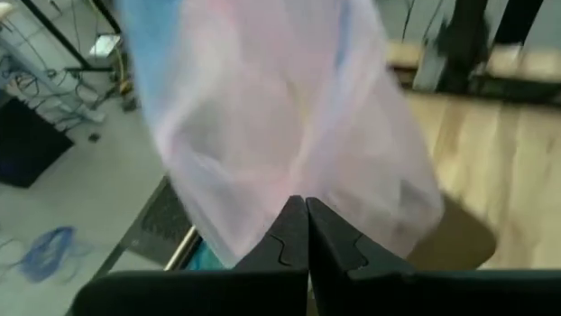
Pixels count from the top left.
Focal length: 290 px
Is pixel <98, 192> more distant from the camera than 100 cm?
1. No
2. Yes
2.
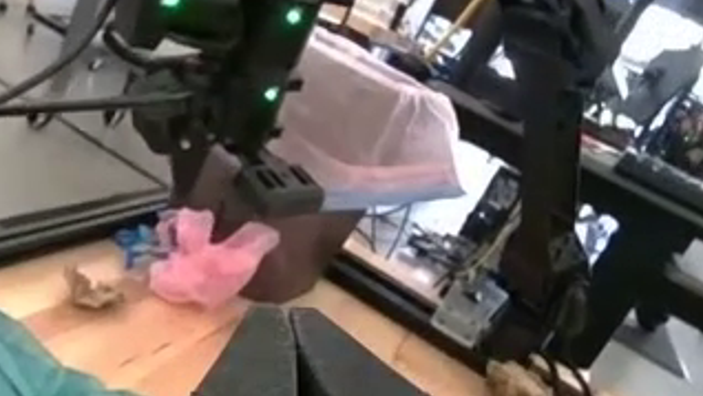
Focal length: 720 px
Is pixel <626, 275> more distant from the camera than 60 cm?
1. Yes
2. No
1.
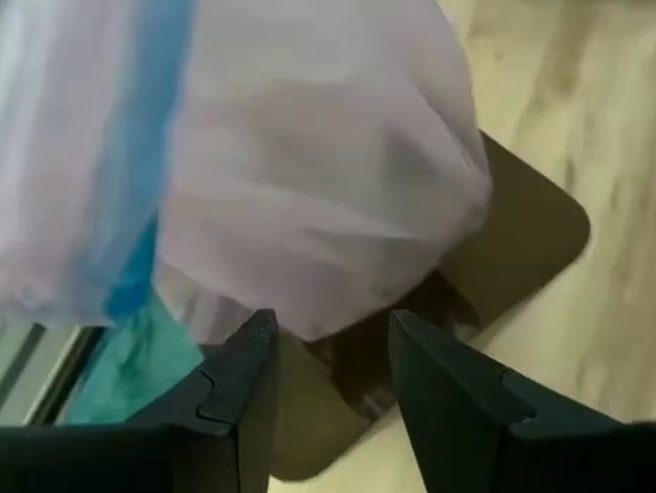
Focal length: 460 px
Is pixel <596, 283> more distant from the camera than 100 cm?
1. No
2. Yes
1.
